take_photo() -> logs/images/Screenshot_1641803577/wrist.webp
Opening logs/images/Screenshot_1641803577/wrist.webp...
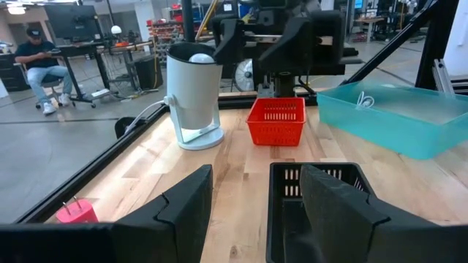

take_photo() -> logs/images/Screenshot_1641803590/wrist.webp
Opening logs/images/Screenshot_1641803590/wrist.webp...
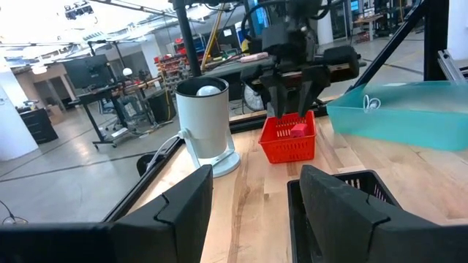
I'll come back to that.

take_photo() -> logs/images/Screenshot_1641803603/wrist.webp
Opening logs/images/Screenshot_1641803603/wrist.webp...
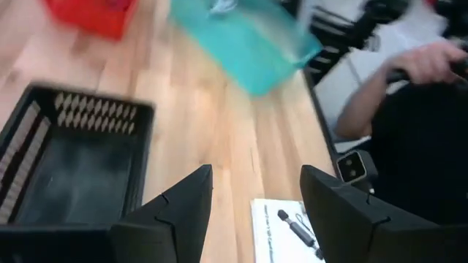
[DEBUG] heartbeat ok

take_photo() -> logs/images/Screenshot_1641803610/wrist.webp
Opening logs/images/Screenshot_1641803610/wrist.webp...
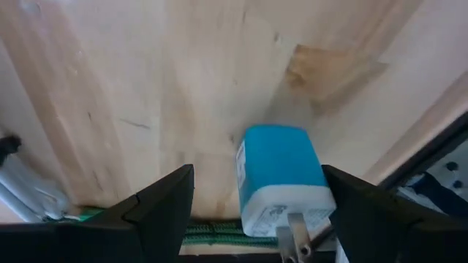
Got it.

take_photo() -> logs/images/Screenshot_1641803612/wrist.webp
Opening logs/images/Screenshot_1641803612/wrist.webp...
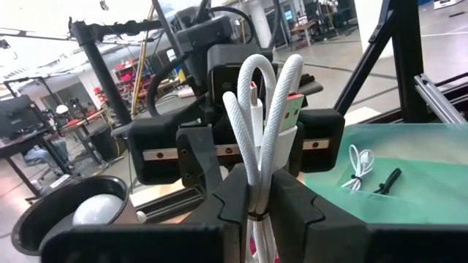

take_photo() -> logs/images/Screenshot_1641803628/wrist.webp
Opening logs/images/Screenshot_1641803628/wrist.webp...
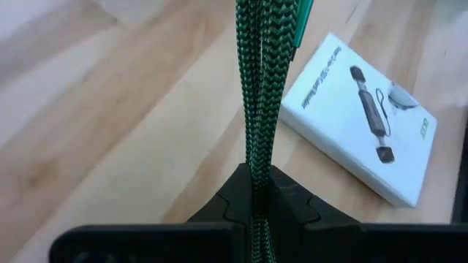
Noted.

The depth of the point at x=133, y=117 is 137 mm.
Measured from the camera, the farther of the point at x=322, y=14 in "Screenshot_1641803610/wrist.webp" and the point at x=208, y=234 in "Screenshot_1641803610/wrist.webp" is the point at x=208, y=234 in "Screenshot_1641803610/wrist.webp".
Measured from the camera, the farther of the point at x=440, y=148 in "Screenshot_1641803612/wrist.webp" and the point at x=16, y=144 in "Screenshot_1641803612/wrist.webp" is the point at x=16, y=144 in "Screenshot_1641803612/wrist.webp".
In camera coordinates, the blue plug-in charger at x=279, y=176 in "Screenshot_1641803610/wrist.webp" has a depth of 85 mm.
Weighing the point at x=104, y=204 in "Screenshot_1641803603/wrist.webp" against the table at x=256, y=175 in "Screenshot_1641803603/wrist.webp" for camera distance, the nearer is the point at x=104, y=204 in "Screenshot_1641803603/wrist.webp".
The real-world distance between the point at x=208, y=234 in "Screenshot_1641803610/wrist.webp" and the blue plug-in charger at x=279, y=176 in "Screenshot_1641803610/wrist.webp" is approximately 100 mm.
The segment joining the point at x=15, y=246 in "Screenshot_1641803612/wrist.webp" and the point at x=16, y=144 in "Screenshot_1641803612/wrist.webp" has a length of 4048 mm.
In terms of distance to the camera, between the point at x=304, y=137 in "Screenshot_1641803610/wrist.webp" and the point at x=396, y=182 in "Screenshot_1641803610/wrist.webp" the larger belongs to the point at x=396, y=182 in "Screenshot_1641803610/wrist.webp".
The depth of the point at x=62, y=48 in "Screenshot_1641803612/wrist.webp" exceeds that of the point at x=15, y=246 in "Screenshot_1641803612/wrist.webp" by 3708 mm.
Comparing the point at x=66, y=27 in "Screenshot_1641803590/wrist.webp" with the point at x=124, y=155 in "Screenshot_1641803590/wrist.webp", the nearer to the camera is the point at x=124, y=155 in "Screenshot_1641803590/wrist.webp".
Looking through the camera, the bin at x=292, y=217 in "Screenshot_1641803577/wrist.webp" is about 300 mm away.
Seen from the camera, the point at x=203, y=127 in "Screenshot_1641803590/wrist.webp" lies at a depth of 464 mm.
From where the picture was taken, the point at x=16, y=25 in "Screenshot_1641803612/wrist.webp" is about 3347 mm away.
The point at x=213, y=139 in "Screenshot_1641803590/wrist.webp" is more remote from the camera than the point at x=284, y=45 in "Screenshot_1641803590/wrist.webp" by 144 mm.
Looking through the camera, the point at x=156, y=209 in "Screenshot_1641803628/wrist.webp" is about 127 mm away.
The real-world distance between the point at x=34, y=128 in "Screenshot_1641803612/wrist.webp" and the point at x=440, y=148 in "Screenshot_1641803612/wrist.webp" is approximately 4335 mm.
